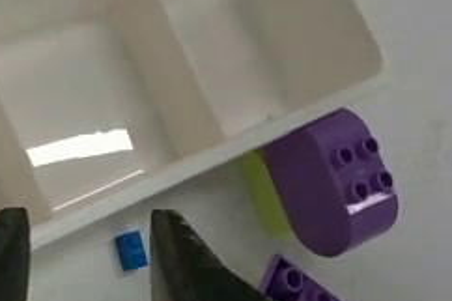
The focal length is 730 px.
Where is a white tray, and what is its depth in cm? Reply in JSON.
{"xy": [68, 83], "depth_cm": 33.0}
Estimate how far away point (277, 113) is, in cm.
37.9
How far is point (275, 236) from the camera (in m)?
0.35
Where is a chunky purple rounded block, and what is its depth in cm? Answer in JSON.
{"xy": [329, 172], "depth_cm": 31.2}
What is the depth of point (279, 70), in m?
0.39
